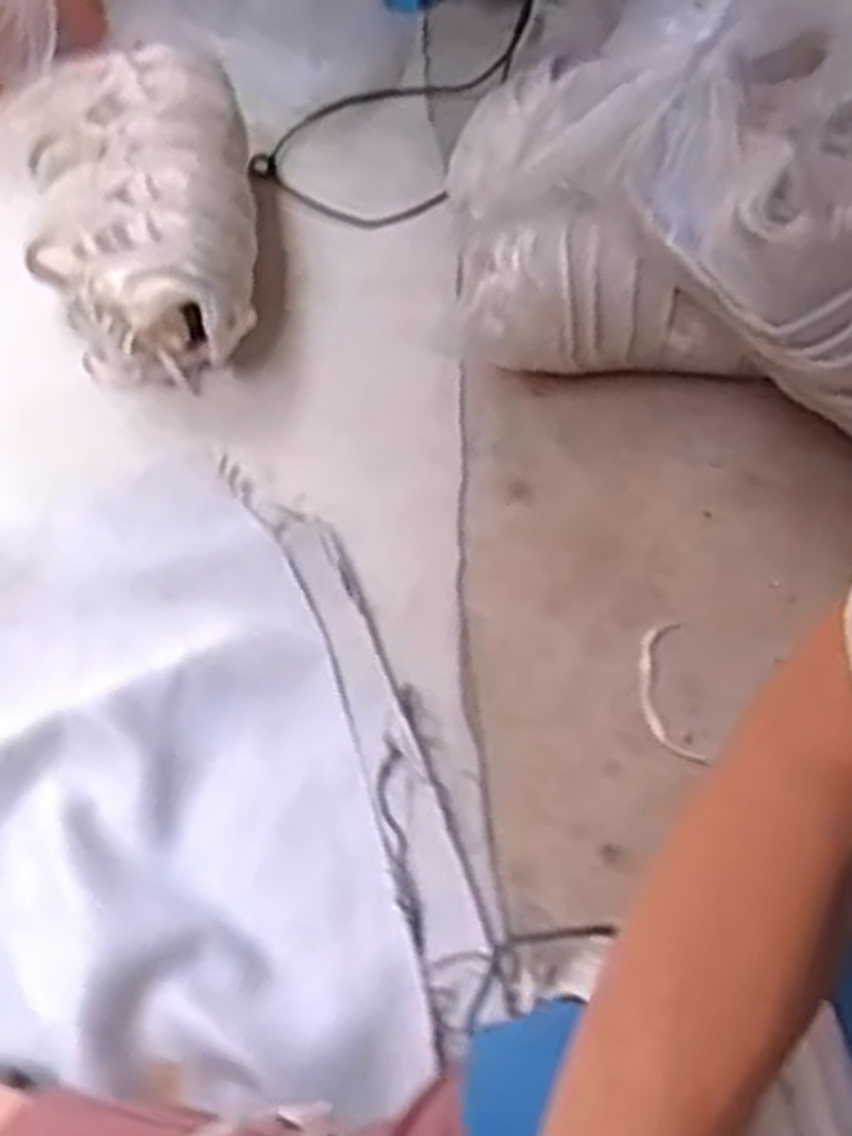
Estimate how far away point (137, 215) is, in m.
1.067
